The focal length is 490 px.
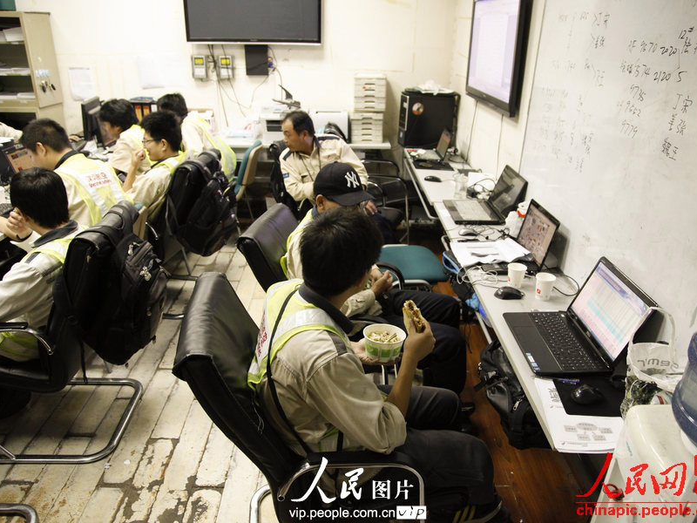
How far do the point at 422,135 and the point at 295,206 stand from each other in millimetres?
1590

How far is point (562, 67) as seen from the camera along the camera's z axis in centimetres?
240

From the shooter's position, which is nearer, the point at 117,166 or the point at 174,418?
the point at 174,418

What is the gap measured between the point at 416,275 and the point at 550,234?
2.38 ft

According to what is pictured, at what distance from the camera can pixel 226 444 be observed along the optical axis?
2.23 meters

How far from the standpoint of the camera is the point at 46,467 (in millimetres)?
2143

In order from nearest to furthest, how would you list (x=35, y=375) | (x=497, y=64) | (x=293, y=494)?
(x=293, y=494) → (x=35, y=375) → (x=497, y=64)

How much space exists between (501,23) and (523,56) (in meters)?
0.47

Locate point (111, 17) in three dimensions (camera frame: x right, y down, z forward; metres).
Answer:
(-2.27, -2.34, 4.80)

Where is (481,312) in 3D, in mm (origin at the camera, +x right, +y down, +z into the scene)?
(739, 283, 2718)

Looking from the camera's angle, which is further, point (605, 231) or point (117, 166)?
point (117, 166)

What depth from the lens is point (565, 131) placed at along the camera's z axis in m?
2.32

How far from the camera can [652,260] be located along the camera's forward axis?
1624mm

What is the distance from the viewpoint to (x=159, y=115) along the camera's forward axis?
10.8 ft

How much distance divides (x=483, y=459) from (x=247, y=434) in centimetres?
73

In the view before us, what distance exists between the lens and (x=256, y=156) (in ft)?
13.9

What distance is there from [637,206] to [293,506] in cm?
150

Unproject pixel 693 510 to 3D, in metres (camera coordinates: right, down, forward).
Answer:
(0.59, 0.43, 0.83)

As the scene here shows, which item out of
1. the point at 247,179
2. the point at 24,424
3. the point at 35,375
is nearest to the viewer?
the point at 35,375

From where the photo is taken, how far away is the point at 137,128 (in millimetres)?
3853

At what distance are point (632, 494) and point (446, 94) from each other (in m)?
4.03

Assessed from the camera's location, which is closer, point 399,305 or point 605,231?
point 605,231

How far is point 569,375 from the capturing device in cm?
161
